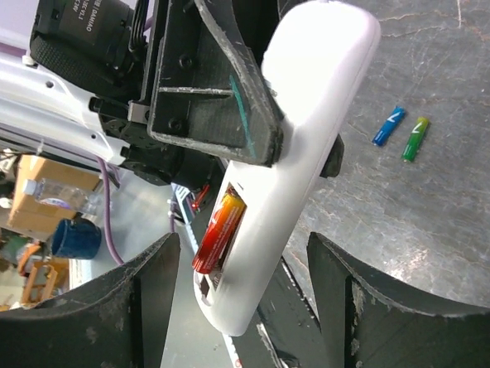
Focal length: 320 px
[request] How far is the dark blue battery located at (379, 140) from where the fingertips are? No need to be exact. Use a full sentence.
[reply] The straight-line distance between the gripper tips and the dark blue battery located at (379, 140) is 24 cm.
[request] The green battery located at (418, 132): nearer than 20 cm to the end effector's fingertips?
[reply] No
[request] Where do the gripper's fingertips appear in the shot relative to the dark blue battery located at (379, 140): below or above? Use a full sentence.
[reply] In the shot, the gripper's fingertips are below the dark blue battery located at (379, 140).
